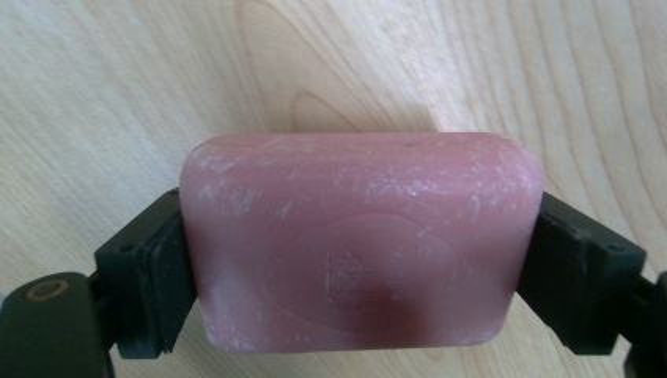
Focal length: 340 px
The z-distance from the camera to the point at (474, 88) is 10.5 cm.
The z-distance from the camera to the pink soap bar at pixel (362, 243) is 6.7 cm.
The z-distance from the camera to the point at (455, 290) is 7.3 cm.
